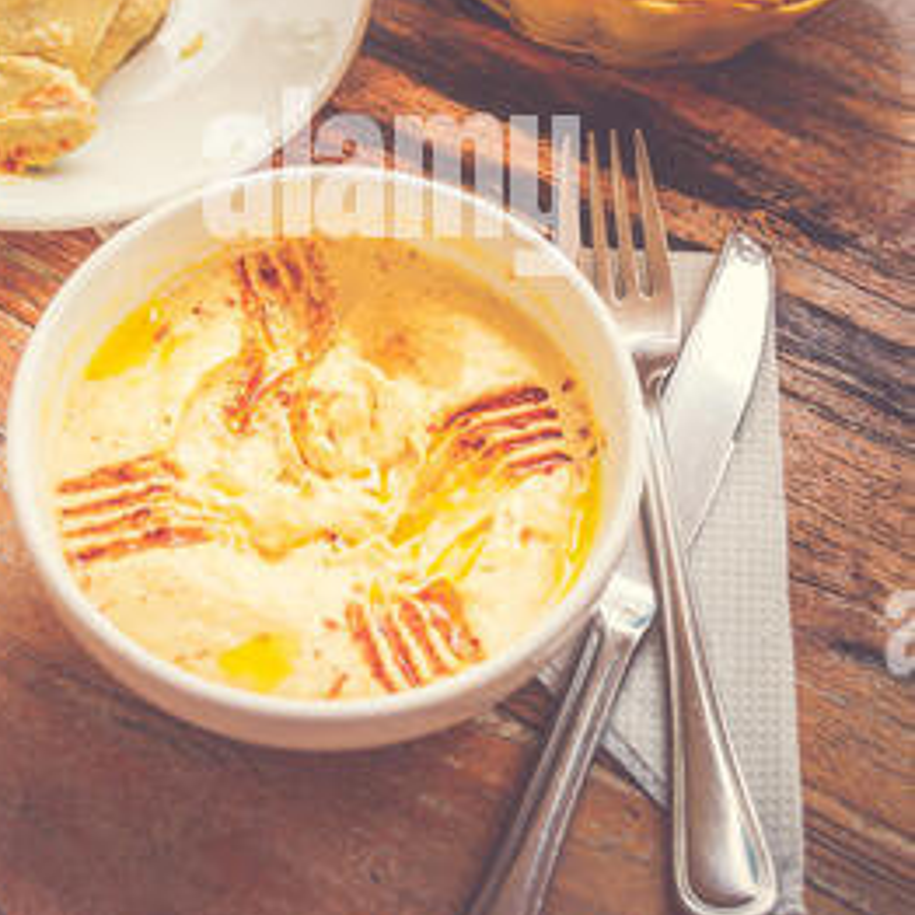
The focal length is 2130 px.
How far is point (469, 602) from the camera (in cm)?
48.0
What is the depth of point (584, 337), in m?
0.51
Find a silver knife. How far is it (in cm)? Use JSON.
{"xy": [619, 616], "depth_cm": 51.8}
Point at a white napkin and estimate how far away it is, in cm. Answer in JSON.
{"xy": [738, 630], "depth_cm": 52.6}
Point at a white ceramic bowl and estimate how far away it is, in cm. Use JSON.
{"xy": [190, 246], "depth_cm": 52.2}
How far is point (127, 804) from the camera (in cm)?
50.0
